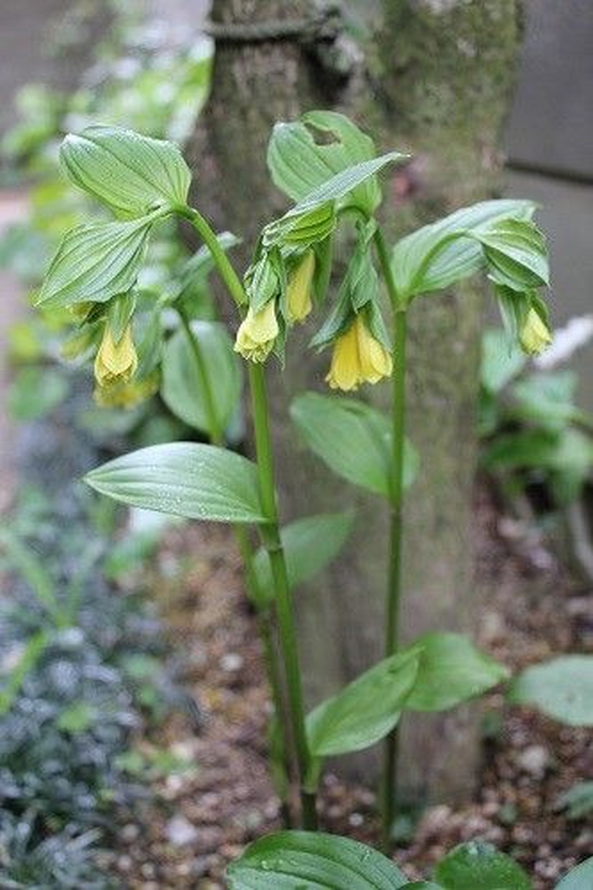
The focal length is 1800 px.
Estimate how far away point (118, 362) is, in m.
0.964
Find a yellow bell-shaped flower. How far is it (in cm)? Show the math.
Position in the image: (358, 358)
Endpoints: (342, 388), (371, 333)
Size in the image = √((371 − 342)² + (388 − 333)²) = 62 px
Actual size ≈ 3.4 cm
Distance from the camera = focal length × actual size / size in the image = 1800 × 3.4 / 62 = 98.7 cm
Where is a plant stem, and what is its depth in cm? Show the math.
Position in the image: (268, 527)
Endpoints: (198, 212), (316, 826)
Size in the image = √((316 − 198)² + (826 − 212)²) = 625 px
Actual size ≈ 37.8 cm
Distance from the camera = focal length × actual size / size in the image = 1800 × 37.8 / 625 = 108.9 cm
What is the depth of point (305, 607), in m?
1.386
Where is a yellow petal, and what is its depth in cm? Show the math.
Position in the image: (301, 289)
Endpoints: (294, 321), (308, 251)
Size in the image = √((308 − 294)² + (321 − 251)²) = 71 px
Actual size ≈ 3.9 cm
Distance from the camera = focal length × actual size / size in the image = 1800 × 3.9 / 71 = 98.9 cm
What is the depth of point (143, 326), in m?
1.128
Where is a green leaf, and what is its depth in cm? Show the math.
Position in the image: (184, 483)
Endpoints: (88, 474), (257, 490)
Size in the image = √((257 − 88)² + (490 − 474)²) = 170 px
Actual size ≈ 9.8 cm
Distance from the camera = focal length × actual size / size in the image = 1800 × 9.8 / 170 = 103.8 cm
